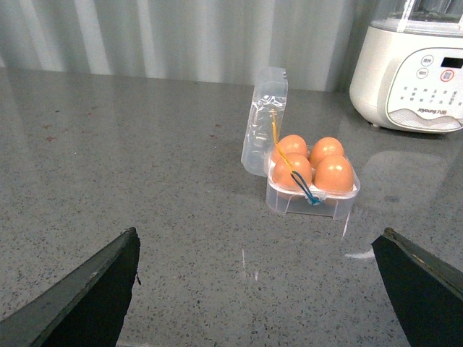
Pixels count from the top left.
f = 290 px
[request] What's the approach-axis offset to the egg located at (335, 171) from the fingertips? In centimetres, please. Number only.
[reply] 18.3
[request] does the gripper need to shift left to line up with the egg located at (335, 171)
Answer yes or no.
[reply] no
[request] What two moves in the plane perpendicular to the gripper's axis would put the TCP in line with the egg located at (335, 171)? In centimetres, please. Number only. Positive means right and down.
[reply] 9.9, 7.3
